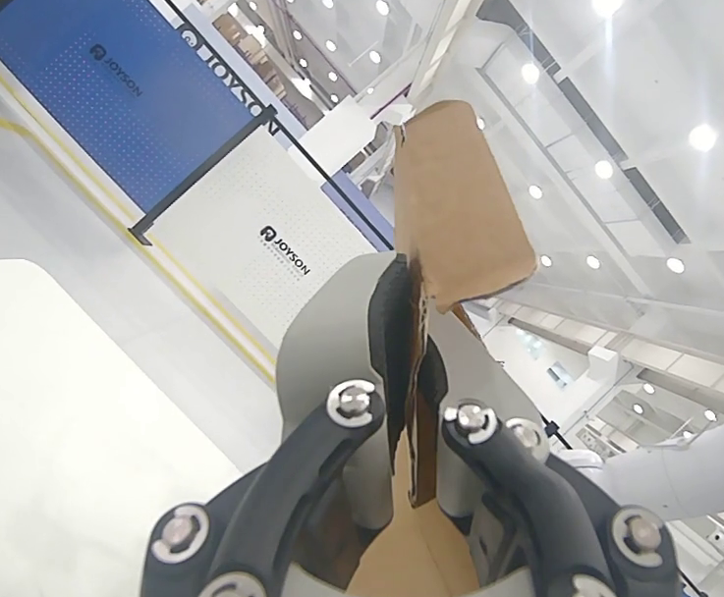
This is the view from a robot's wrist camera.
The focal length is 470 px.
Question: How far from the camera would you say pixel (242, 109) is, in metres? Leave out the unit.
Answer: 2.951

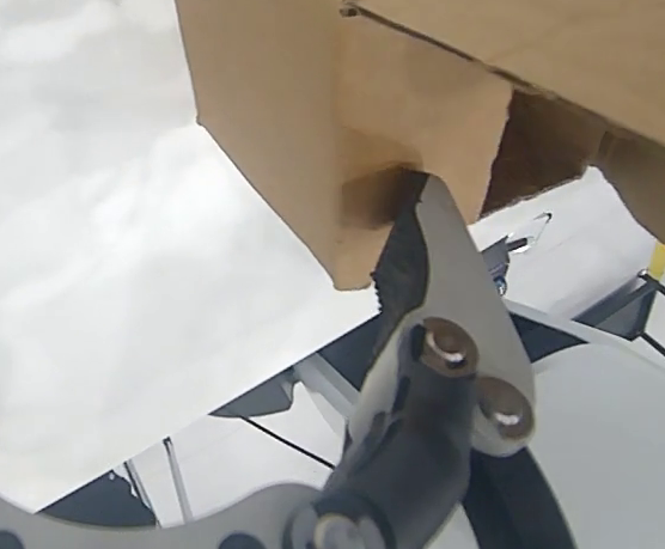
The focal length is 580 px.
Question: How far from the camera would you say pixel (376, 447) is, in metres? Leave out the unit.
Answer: 0.084

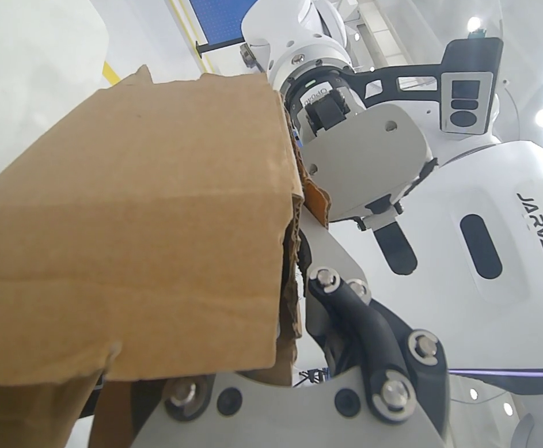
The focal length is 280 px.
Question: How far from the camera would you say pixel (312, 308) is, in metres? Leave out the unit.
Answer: 0.091

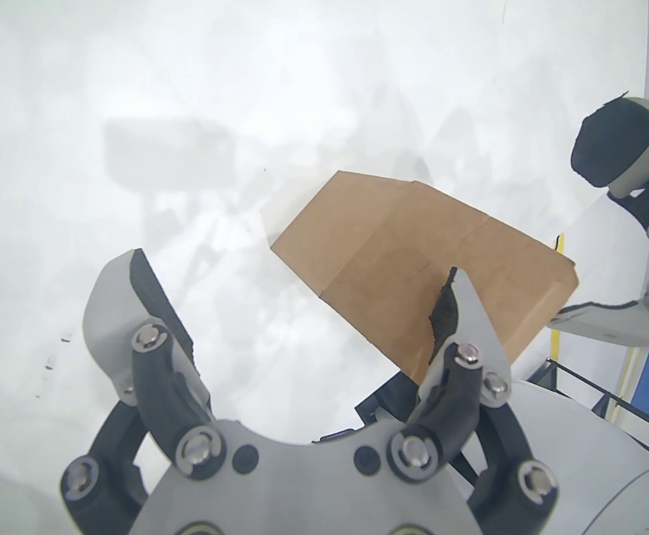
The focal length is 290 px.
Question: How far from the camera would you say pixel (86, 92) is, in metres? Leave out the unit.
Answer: 0.129

